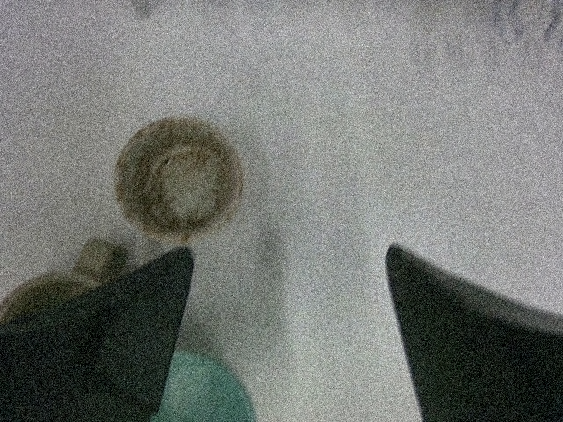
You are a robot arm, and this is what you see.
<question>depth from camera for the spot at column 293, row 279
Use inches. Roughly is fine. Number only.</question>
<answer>9</answer>
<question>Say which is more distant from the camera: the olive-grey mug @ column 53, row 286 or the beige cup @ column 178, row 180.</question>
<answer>beige cup</answer>
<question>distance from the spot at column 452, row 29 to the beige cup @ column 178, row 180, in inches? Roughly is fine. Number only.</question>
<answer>9</answer>
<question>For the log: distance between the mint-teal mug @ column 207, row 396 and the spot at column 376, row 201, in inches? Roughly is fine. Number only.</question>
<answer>7</answer>
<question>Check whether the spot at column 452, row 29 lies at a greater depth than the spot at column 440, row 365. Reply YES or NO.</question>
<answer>YES.</answer>
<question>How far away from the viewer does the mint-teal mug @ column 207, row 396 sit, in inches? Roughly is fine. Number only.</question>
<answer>9</answer>
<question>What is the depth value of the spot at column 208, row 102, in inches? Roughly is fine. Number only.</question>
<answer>9</answer>
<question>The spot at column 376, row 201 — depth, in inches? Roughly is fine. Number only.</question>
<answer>10</answer>
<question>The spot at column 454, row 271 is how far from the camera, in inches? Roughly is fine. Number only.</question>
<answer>10</answer>
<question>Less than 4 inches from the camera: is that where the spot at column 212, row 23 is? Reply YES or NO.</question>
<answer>NO.</answer>
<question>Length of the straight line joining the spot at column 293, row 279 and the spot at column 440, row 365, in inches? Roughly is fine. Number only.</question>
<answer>6</answer>
